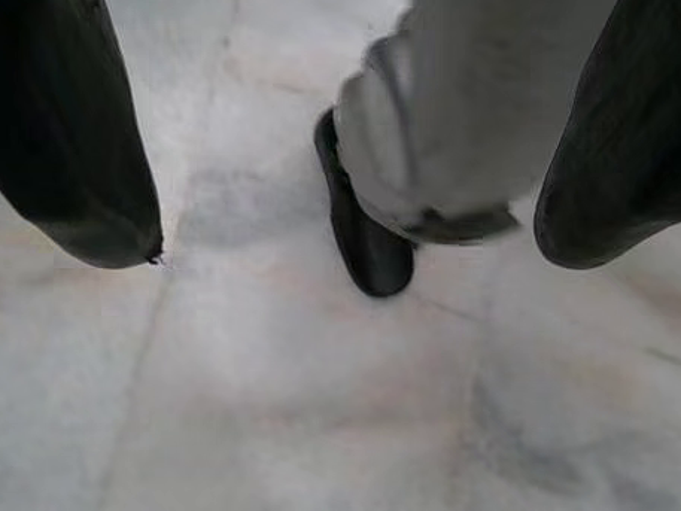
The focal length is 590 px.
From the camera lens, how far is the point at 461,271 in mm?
565

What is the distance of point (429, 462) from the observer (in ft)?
1.735

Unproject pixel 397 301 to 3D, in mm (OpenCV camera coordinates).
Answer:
(53, 44, 557)

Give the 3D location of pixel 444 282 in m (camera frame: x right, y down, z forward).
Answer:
(0.099, 0.026, 0.563)

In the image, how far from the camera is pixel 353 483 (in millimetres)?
521

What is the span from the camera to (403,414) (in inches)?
21.12

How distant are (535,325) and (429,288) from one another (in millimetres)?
107

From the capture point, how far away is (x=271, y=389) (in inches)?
21.00

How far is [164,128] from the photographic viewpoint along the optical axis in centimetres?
56.7

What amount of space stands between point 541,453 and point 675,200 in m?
0.520

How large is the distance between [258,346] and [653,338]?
0.377 m

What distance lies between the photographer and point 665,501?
531 mm

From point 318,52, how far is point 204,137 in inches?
5.39

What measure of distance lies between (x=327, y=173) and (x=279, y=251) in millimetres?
84

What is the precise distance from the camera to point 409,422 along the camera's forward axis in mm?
535

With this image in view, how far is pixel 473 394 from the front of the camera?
0.544m

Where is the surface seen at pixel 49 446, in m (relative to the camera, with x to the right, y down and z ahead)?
(-0.259, 0.170, 0.514)

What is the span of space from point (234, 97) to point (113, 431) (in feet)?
1.079
